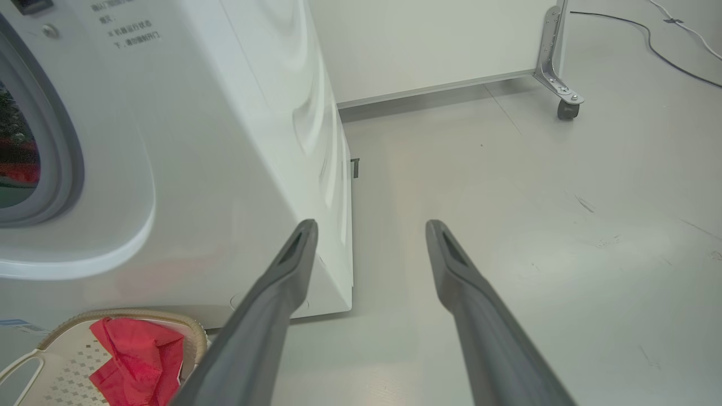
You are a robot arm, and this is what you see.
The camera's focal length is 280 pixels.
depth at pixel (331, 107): 58.4 centimetres
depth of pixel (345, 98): 77.3 centimetres
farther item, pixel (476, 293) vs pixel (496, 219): pixel (496, 219)
